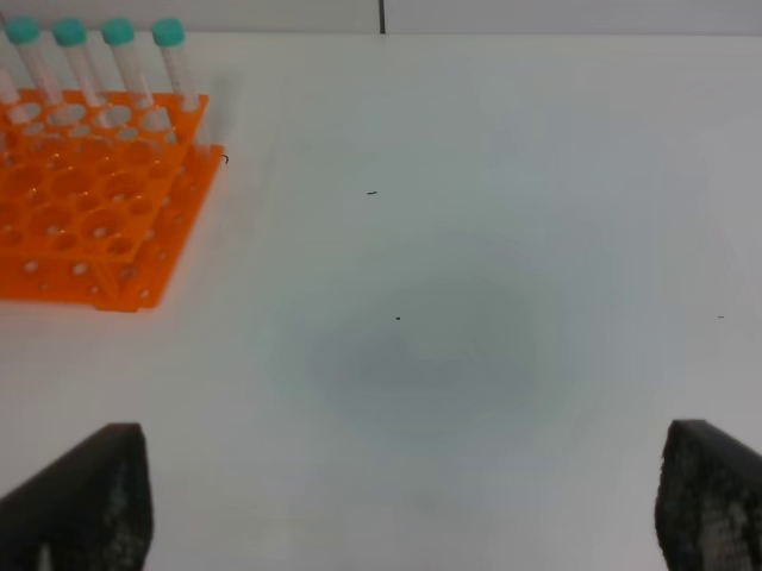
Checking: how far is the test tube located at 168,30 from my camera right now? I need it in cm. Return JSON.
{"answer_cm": 47.8}
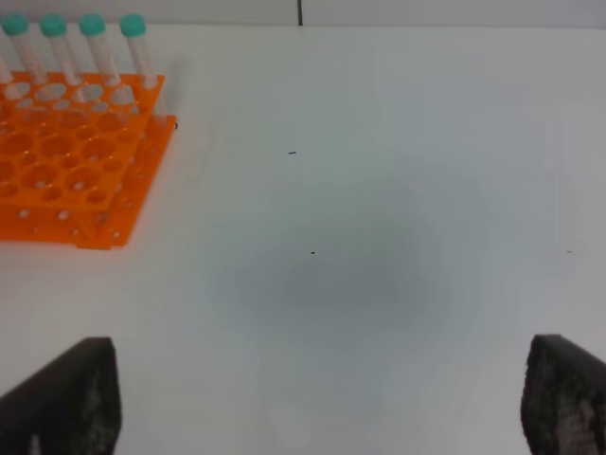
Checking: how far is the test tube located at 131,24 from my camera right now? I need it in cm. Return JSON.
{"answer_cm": 47.8}
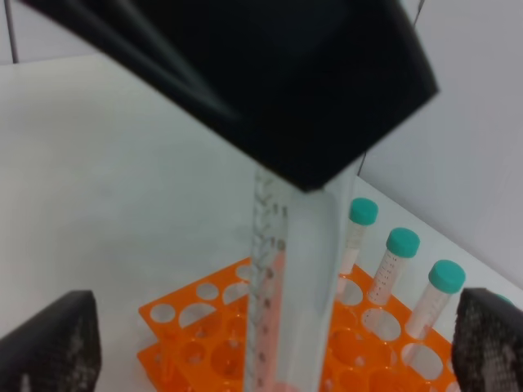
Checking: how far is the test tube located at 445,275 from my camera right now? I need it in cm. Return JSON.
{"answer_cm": 33.8}
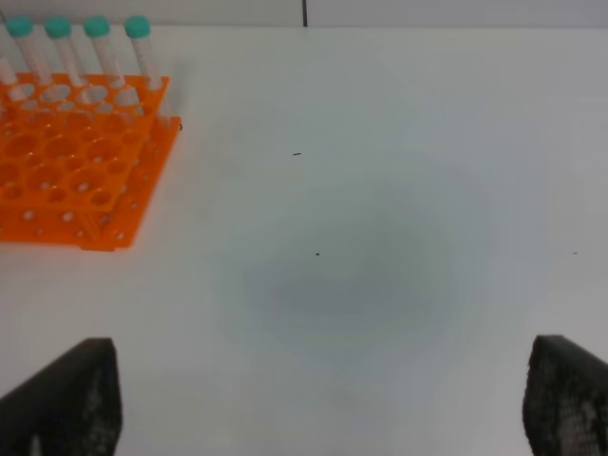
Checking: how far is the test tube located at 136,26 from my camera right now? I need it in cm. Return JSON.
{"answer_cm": 47.9}
